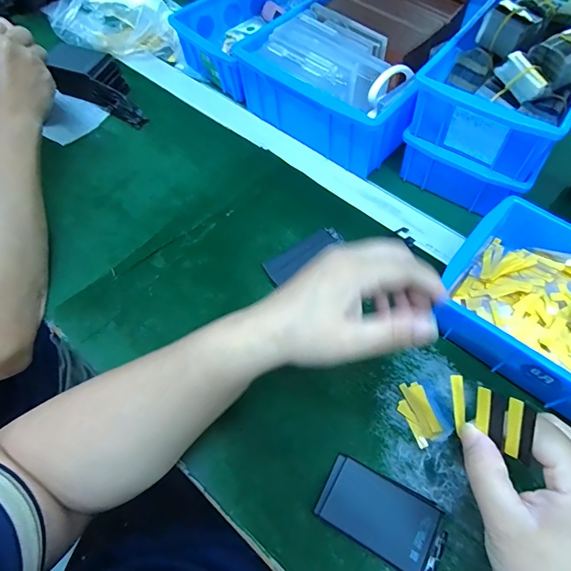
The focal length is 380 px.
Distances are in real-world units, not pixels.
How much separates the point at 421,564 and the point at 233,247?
1.017 ft

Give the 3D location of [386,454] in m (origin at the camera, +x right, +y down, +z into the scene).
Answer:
(0.081, 0.134, 0.299)

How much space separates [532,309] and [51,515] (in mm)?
391

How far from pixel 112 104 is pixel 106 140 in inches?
2.17

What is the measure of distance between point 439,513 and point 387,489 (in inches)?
1.52

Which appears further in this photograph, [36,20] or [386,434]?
[36,20]

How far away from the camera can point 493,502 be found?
0.624ft

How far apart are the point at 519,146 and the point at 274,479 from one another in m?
0.345

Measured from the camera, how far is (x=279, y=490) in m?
0.294

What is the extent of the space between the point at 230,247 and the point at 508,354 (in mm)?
274

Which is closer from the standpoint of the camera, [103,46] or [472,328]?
[472,328]

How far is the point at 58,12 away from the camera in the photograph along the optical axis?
56.8cm

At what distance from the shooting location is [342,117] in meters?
0.397

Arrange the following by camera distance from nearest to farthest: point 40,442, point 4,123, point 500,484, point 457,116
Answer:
1. point 500,484
2. point 40,442
3. point 457,116
4. point 4,123

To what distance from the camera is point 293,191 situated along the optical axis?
16.97 inches

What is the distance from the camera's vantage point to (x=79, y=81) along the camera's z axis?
0.556 m

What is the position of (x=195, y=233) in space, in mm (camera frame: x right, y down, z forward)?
(-95, -55, 417)

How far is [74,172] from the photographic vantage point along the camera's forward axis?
1.571ft

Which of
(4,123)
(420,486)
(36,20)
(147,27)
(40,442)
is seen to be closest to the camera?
(40,442)

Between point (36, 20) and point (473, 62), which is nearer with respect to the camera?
point (473, 62)

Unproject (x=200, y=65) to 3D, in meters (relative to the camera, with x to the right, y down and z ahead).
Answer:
(-0.117, -0.305, 0.549)

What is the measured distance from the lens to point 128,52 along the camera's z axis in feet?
1.856

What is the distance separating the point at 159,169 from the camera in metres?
0.477
